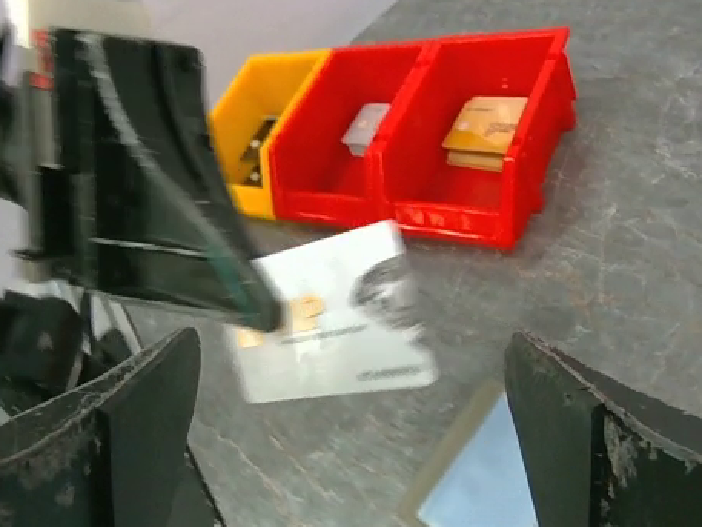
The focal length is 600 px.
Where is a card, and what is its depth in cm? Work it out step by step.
Pixel: (331, 315)
Edge pixels: (302, 246), (342, 394)
Span in pixels = √((342 - 302)² + (394 - 246)²) = 153 px
True span ≈ 5.3 cm
Depth = focal length × true span / span in pixels = 600 × 5.3 / 153 = 20.8 cm
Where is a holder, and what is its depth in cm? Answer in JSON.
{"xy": [478, 495], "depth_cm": 35.1}
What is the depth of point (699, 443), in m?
0.08
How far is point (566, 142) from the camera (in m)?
0.51
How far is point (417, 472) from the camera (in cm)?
40.2
